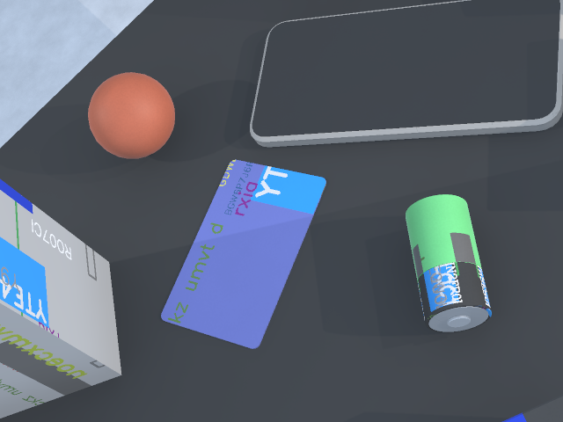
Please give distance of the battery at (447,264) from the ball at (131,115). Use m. About 0.173 m.
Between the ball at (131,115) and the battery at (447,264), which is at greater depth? The ball.
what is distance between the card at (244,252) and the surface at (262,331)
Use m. About 0.041 m apart.
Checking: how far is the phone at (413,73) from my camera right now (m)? Roughly 0.449 m.
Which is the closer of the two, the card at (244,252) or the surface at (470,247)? It's the surface at (470,247).
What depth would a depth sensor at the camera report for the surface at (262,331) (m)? Its depth is about 0.427 m.
